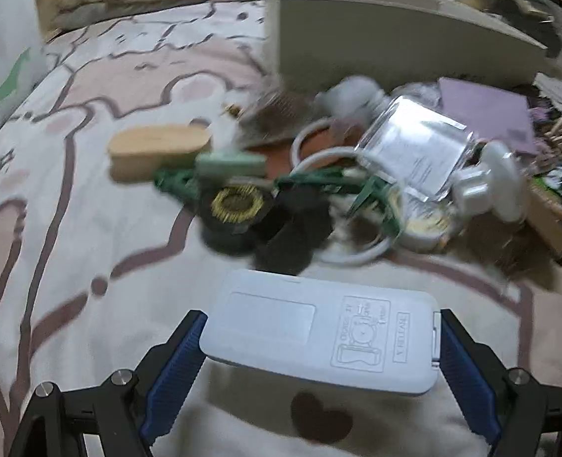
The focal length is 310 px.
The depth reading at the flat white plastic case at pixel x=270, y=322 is 100 millimeters.
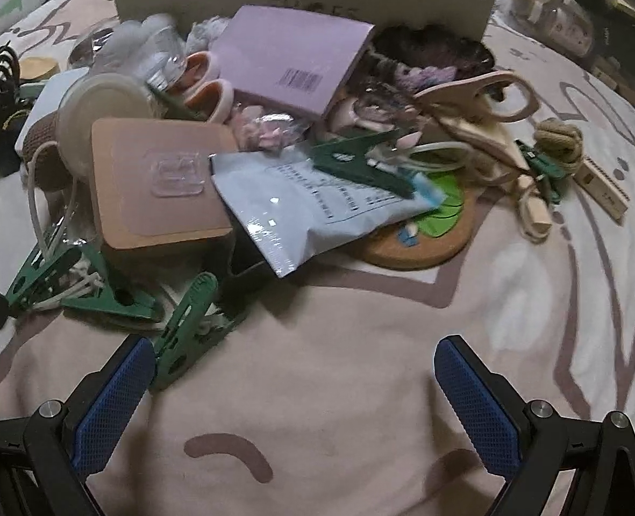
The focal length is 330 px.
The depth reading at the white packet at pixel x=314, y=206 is 132 millimeters.
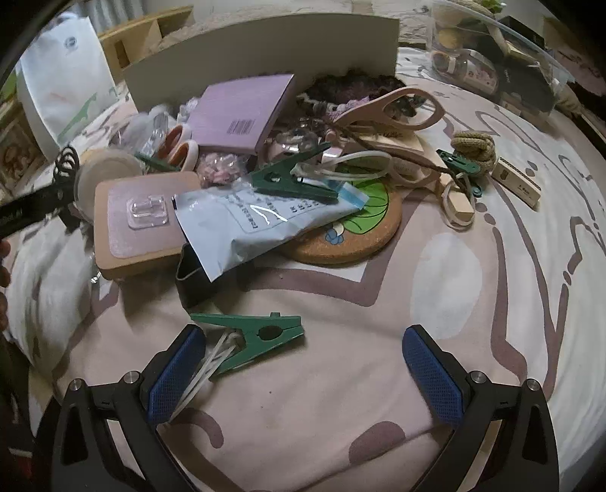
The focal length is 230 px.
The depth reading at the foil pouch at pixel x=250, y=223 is 108 millimeters.
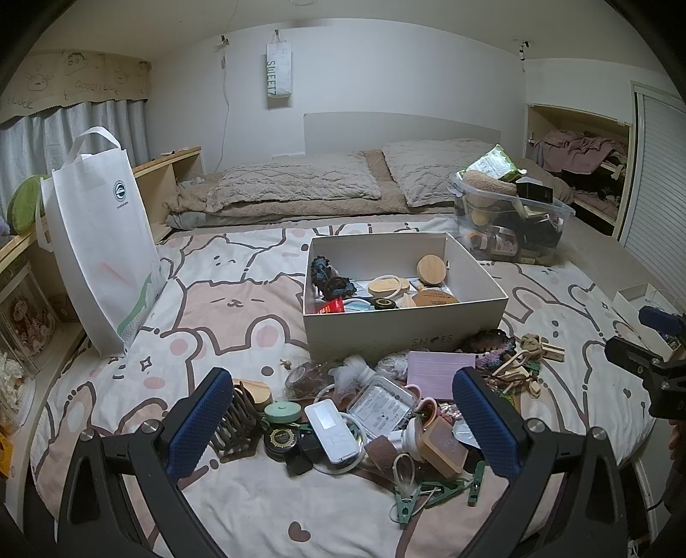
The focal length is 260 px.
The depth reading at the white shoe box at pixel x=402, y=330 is 352 millimeters.
